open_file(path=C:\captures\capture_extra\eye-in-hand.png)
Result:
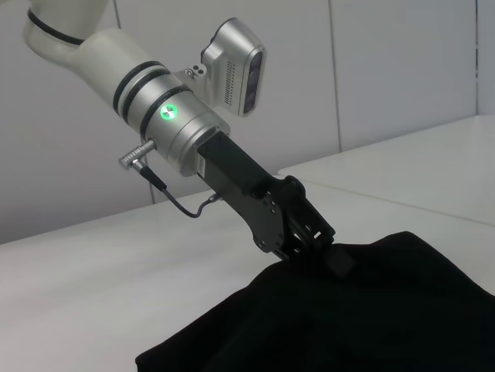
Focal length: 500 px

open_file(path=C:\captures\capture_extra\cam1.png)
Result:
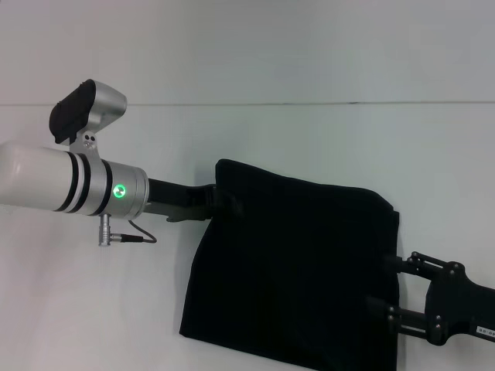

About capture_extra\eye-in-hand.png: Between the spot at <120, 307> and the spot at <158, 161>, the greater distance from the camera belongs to the spot at <158, 161>.
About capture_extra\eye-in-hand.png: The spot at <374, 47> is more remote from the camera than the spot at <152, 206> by 20.4cm.
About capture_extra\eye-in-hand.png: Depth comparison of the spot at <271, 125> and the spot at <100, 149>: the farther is the spot at <271, 125>.
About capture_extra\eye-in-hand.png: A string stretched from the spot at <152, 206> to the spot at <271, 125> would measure 28.3cm.
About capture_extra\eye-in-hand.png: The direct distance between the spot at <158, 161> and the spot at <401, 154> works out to 44.8cm.
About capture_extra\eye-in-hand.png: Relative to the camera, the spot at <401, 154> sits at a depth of 94.7cm.
